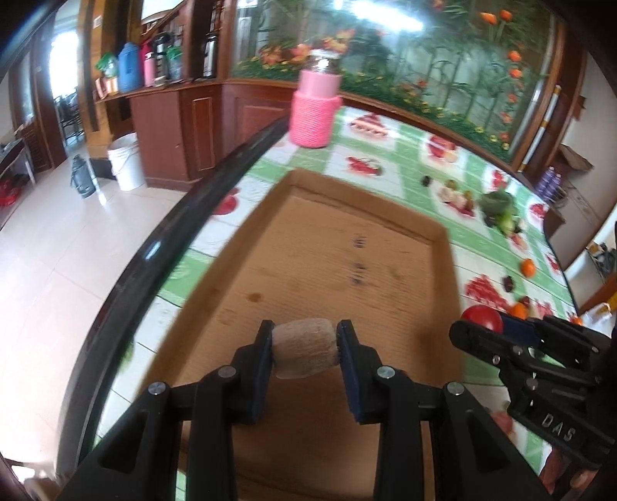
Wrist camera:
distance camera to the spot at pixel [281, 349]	4.0 inches.
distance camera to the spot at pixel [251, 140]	14.9 inches.
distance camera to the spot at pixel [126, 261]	39.3 inches.
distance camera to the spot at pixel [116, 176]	49.7 inches.
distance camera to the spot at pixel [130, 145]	44.6 inches.
